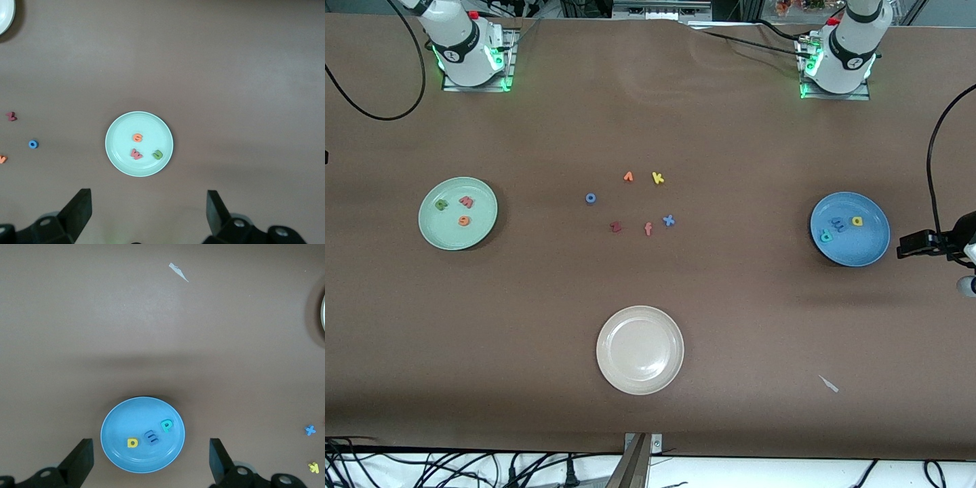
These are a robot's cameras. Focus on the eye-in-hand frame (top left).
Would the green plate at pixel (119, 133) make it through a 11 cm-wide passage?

No

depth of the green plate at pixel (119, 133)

58.5 cm

